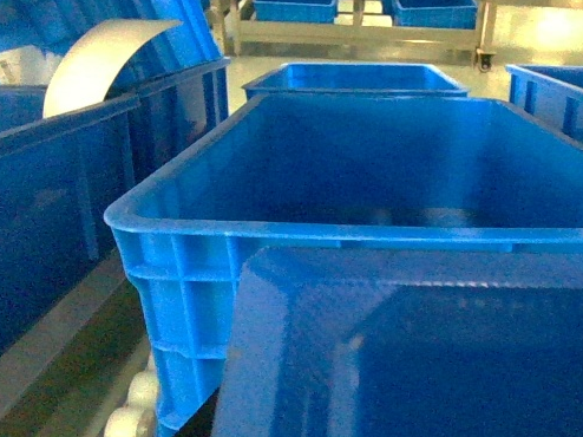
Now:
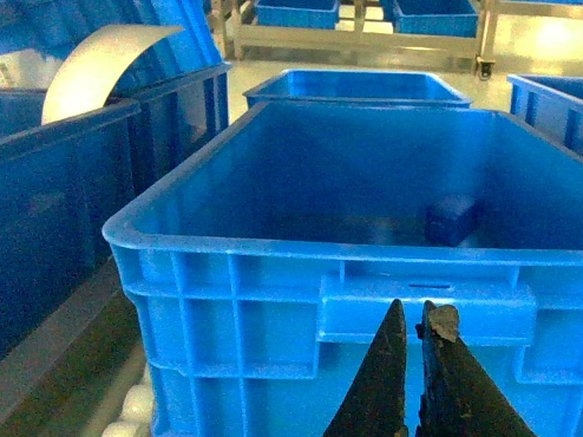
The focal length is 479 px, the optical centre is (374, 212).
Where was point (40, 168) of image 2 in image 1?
[42, 161]
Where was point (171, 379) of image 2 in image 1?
[174, 361]
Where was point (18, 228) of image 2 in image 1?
[22, 220]
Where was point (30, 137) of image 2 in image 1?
[31, 131]
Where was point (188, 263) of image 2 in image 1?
[188, 246]
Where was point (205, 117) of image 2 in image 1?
[205, 111]
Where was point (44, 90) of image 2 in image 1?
[44, 86]
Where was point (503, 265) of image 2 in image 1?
[496, 242]
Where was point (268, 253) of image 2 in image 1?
[266, 234]
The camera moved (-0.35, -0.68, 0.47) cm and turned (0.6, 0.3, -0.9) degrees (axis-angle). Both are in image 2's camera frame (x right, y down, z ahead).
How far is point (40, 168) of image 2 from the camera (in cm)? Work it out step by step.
In image 1: (42, 161)
Lens distortion: small
Without the rotation = (42, 161) rotated by (-0.6, -0.3, 0.9) degrees = (39, 161)
Disparity in y = 161 - 168 = -7 px, too small to triangulate
Depth by eye ≈ 40.8 cm
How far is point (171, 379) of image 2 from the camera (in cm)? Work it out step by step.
In image 1: (174, 361)
Lens distortion: small
Without the rotation = (174, 361) rotated by (-0.6, -0.3, 0.9) degrees = (168, 364)
Disparity in y = 364 - 379 = -15 px
Pixels from centre = 364 - 212 = 152 px
Depth = (focal length * move down - pixels from centre * move ahead) / disparity = (479 * (-0.68) - 152 * 0.47) / (-15) = (-325.72 - 71.44) / (-15) = -397.16 / (-15) = 26.5 cm
